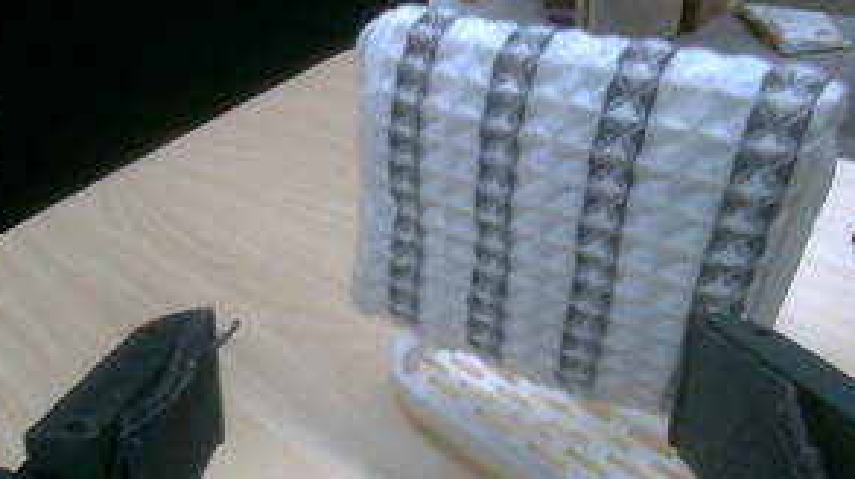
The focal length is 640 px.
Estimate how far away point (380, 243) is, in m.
0.25
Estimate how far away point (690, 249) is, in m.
0.17
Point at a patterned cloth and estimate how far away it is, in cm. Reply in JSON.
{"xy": [599, 167], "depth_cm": 17.7}
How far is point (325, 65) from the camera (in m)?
0.68
